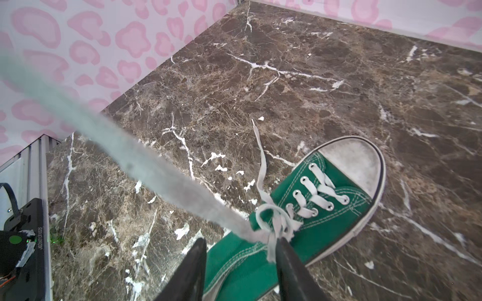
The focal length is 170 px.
> To look directly at the scuffed white toe cap seen at (355, 156), should a person sharing the camera's viewpoint turn left or right?
Right.
> Measuring the scuffed white toe cap seen at (355, 156)'s sideways offset from the gripper along the camera's right-to-left axis, is it positive or negative?
Negative.
